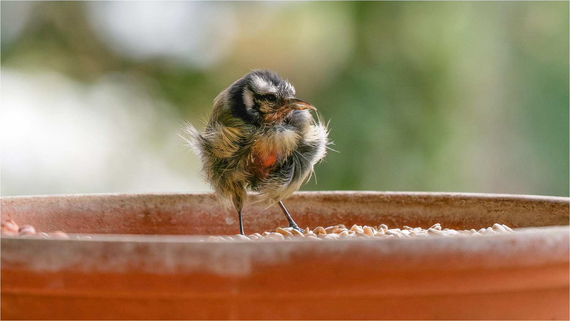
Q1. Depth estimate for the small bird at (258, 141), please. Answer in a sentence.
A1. In this image, the depth of the small bird at (258, 141) is roughly 0.380 m.

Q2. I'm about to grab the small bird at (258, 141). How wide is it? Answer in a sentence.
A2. The estimated width of the small bird at (258, 141) is 0.074 m.

